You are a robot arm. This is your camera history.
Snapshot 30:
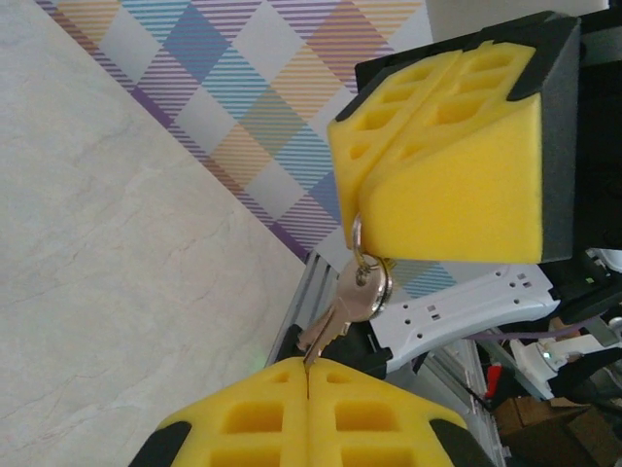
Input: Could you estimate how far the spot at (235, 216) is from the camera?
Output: 62.9 centimetres
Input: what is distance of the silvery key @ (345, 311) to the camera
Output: 7.5 centimetres
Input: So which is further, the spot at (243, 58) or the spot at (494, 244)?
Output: the spot at (243, 58)
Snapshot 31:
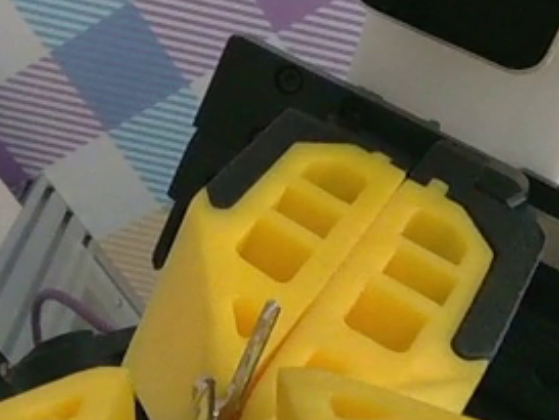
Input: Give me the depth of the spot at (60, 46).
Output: 66.6 centimetres
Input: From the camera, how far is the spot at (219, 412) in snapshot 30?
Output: 6.6 centimetres
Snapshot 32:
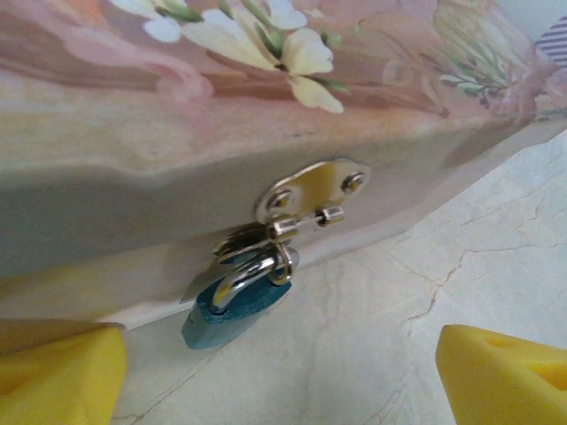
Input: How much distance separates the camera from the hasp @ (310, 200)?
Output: 6.7 centimetres
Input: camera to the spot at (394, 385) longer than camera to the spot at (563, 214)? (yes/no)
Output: no
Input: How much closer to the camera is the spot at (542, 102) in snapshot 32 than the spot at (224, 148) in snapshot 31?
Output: 8.7 centimetres
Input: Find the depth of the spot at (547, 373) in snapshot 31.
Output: 17.2 centimetres
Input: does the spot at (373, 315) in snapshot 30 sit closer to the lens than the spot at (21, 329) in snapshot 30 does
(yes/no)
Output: yes
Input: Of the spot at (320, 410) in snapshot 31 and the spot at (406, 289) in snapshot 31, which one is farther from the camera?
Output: the spot at (406, 289) in snapshot 31
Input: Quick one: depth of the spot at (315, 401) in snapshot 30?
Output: 6.9 centimetres
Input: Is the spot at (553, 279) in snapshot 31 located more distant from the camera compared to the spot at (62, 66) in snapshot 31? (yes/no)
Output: no
